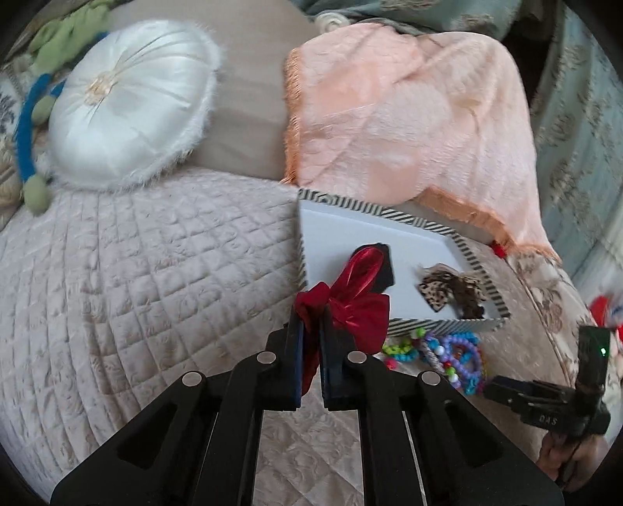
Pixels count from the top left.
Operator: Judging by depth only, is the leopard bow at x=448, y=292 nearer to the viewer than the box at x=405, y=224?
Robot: Yes.
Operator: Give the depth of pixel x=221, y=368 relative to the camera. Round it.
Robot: Pixel x=221, y=368 sits 17cm from the camera.
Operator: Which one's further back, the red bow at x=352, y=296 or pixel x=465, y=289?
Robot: Between pixel x=465, y=289 and the red bow at x=352, y=296, the one that lies farther from the camera is pixel x=465, y=289.
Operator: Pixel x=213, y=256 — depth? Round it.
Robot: In this image, the depth of pixel x=213, y=256 is roughly 26cm.
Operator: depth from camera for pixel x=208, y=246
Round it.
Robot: Along the camera's viewing axis, pixel x=208, y=246 is 27cm out.
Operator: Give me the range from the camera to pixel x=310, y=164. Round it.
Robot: The camera is separated from pixel x=310, y=164 by 44cm.
